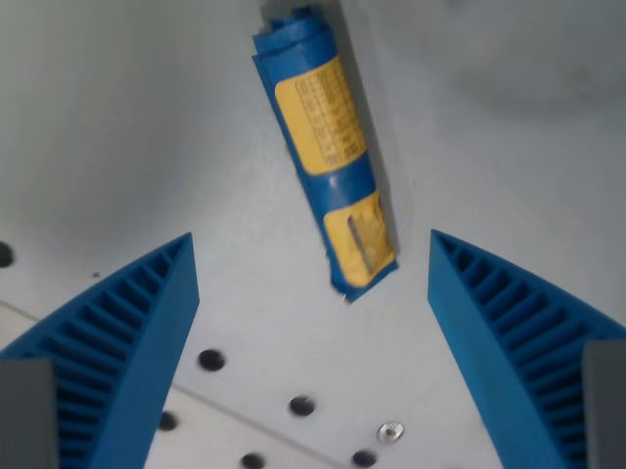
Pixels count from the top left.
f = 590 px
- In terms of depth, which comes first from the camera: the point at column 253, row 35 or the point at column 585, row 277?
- The point at column 253, row 35 is nearer.
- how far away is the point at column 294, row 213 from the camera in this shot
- Estimated at 33.6 cm.
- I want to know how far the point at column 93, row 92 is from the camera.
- Its depth is about 30.4 cm.
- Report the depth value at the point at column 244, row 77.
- About 30.2 cm from the camera.
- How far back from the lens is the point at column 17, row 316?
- Around 36.4 cm.
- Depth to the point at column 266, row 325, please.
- Roughly 36.9 cm from the viewpoint.
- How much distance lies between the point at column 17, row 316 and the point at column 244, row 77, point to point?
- It's about 20.4 cm.
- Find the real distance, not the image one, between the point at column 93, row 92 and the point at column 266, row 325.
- Estimated: 16.7 cm.
